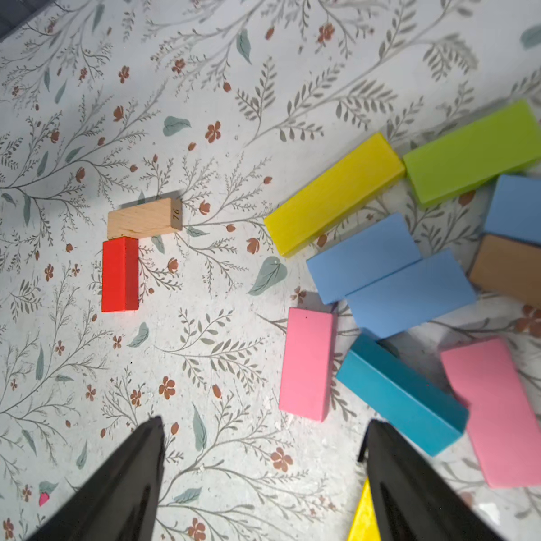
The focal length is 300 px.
Input: Would you mind estimating how wide the pink block seen at column 306, row 364 is?
Output: approx. 3.0 centimeters
Input: closer one? the pink block seen at column 306, row 364 / the teal block seen at column 401, row 393
Output: the teal block
Input: Can you measure the teal block seen at column 401, row 393 to the pink block seen at column 306, row 364?
Output: approx. 5.5 centimeters
